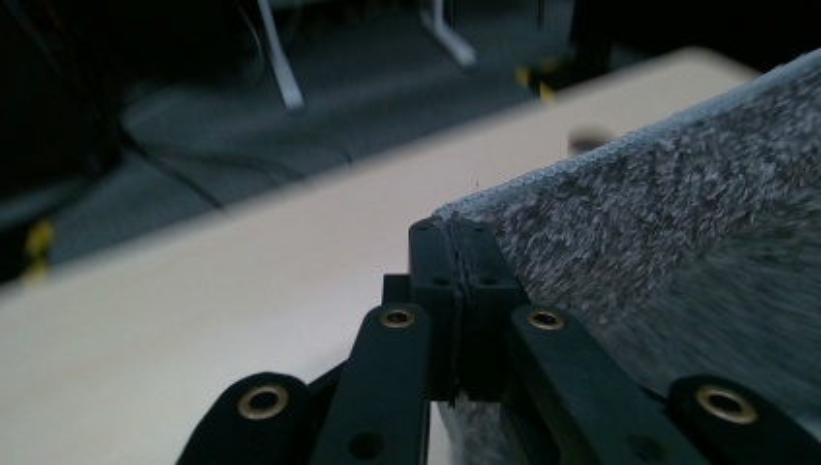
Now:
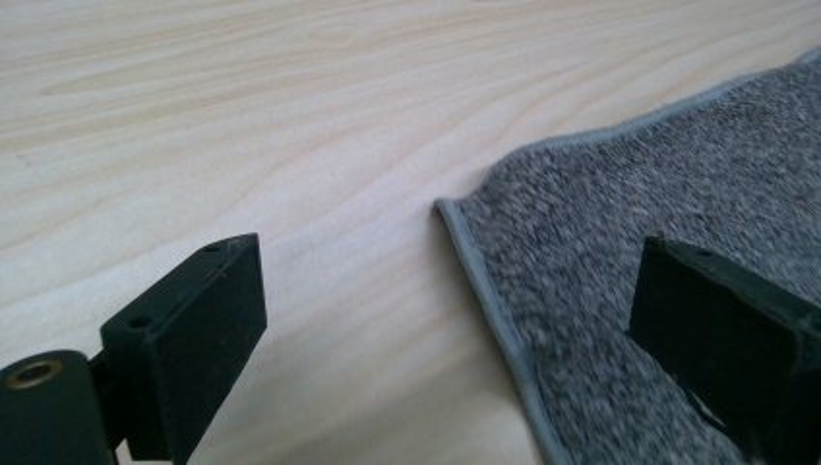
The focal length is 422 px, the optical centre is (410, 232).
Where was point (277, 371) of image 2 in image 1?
out of view
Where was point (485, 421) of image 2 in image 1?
out of view
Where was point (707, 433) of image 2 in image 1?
out of view
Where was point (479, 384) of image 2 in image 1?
out of view
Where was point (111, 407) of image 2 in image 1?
on the gripper
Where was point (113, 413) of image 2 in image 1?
on the gripper
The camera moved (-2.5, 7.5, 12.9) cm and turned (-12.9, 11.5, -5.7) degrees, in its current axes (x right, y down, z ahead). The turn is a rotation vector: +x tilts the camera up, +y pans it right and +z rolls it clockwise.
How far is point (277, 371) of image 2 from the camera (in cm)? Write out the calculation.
Match in image 1: out of view, so can't triangulate
Estimated depth ≈ 11.2 cm
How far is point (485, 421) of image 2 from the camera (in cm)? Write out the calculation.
Match in image 1: out of view, so can't triangulate
Estimated depth ≈ 11.6 cm
